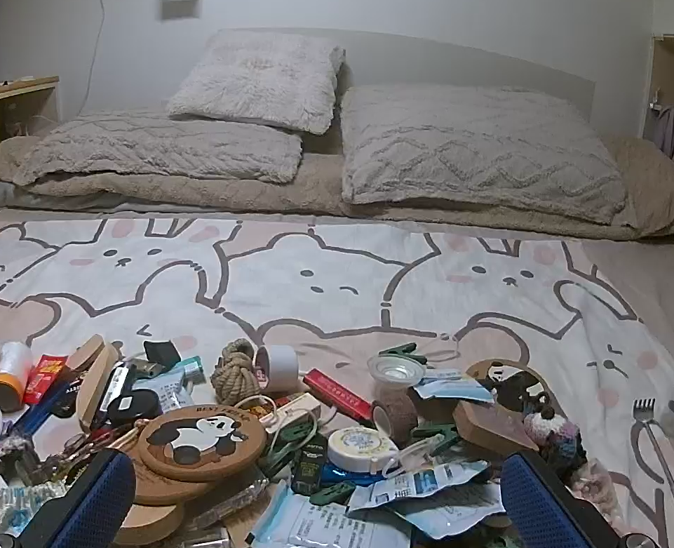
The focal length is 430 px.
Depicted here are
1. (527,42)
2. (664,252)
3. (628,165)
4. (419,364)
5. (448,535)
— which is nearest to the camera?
(448,535)

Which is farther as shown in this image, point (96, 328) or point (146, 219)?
point (146, 219)

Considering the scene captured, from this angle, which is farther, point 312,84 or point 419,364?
point 312,84

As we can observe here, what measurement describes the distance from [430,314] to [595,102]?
1.149 m

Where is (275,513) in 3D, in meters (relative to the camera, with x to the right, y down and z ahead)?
(-0.040, 0.157, 0.252)

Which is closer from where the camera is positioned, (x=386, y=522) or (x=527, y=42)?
(x=386, y=522)

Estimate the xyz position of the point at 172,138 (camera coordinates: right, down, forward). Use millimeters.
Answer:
(-360, -309, 880)

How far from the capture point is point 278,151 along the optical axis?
0.905m

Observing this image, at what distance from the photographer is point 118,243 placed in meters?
0.694

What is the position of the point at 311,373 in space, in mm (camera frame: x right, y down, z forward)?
(-24, 95, 406)

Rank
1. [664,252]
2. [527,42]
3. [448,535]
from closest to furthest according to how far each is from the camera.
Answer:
1. [448,535]
2. [664,252]
3. [527,42]

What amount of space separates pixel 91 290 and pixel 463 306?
0.527 metres

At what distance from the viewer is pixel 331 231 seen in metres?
0.742

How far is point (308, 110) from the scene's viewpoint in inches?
37.73

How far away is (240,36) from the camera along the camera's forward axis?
1015mm

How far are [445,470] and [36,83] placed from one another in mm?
1461

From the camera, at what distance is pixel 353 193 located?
0.855 m

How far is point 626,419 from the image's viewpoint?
1.197ft

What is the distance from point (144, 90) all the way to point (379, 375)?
1.214 m

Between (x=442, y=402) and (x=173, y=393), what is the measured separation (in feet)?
0.786

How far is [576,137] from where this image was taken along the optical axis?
0.912 metres

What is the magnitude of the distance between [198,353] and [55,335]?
20.6 cm

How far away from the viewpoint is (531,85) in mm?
1152
